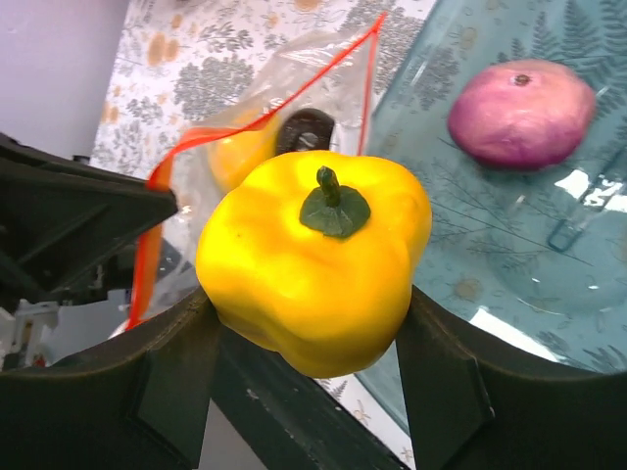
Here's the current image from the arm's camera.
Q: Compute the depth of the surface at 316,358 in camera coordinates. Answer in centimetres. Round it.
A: 11
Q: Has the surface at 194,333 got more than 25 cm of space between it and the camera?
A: No
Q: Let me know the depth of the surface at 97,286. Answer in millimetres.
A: 479
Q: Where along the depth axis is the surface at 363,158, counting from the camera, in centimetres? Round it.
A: 13
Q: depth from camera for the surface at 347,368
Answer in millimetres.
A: 112
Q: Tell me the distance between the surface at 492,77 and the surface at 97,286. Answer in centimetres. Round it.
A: 48
